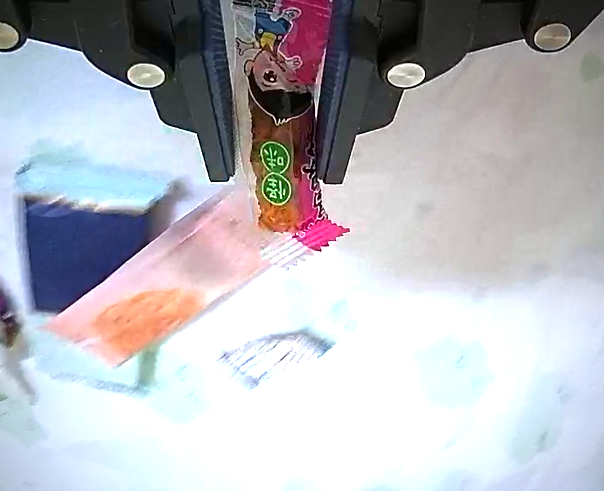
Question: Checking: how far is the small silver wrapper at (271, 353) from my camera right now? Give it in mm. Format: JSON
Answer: {"estimate_mm": 221}

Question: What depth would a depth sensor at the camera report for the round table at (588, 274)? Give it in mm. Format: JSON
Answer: {"estimate_mm": 211}

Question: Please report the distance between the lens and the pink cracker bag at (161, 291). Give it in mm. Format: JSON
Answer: {"estimate_mm": 175}

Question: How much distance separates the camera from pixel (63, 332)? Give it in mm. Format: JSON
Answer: {"estimate_mm": 177}

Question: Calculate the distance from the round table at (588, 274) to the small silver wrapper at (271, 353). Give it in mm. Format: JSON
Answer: {"estimate_mm": 161}

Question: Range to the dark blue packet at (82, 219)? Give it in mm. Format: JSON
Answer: {"estimate_mm": 161}

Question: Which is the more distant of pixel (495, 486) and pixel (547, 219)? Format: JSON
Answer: {"estimate": "pixel (495, 486)"}

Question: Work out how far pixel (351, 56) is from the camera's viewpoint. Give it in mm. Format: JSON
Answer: {"estimate_mm": 76}

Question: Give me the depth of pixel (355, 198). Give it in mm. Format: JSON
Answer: {"estimate_mm": 181}

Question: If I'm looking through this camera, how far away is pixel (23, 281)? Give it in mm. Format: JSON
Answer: {"estimate_mm": 194}

